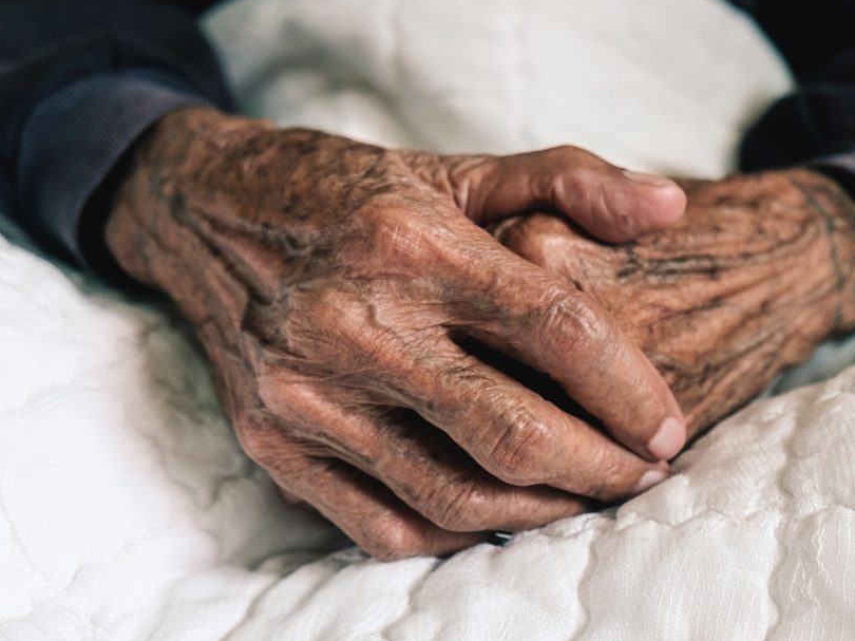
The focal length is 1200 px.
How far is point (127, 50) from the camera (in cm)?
39.6
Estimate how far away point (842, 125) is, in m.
0.405
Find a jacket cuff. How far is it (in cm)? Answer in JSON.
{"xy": [87, 150], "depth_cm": 36.4}
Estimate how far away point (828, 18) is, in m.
0.471
